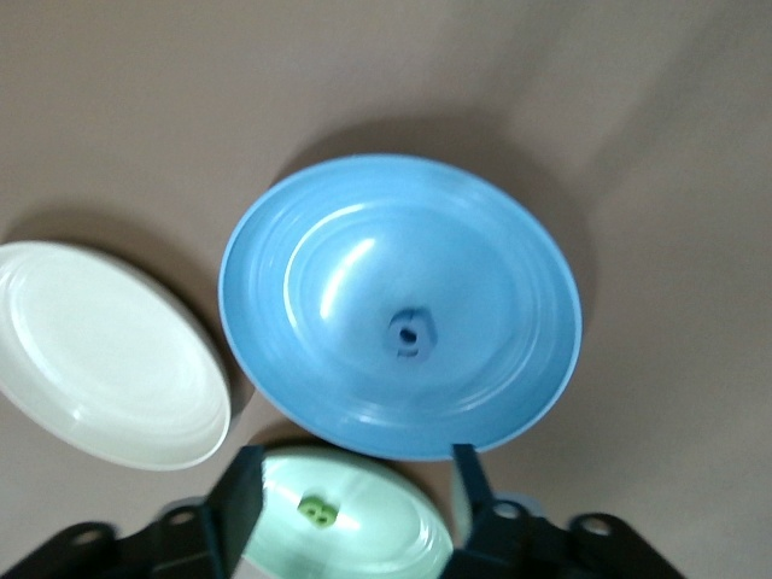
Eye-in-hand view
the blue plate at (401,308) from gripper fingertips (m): 0.121
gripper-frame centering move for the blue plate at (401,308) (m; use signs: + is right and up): 0.019, 0.037
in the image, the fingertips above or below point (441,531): above
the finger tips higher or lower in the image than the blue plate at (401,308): lower
